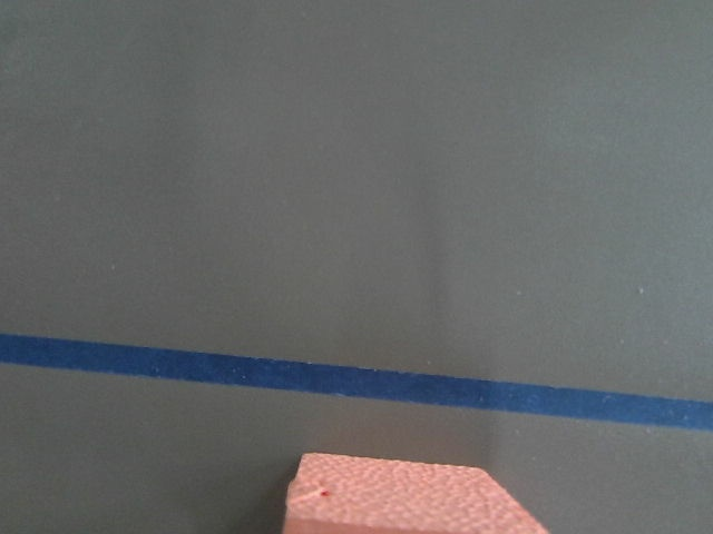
<question>What's the z-distance of pixel <320, 125> from the camera?</question>
<answer>Somewhere near 18.5 centimetres.</answer>
<question>Estimate the distance from the camera to pixel <29, 155>.</question>
<answer>About 18.1 centimetres from the camera.</answer>
<question>Please tell me the depth of pixel <465, 473> as seen from the camera.</question>
<answer>Approximately 16.2 centimetres.</answer>
<question>how far away is pixel <332, 352> from pixel <539, 455></question>
<answer>Close to 7.7 centimetres.</answer>
<question>Compute the depth of pixel <64, 29> in camera coordinates.</question>
<answer>Depth: 18.7 centimetres.</answer>
<question>Say the depth of pixel <539, 455>.</question>
<answer>It's about 17.1 centimetres away.</answer>
<question>How far is it from pixel <64, 29> over to pixel <29, 155>?</question>
<answer>About 4.9 centimetres, straight-line.</answer>
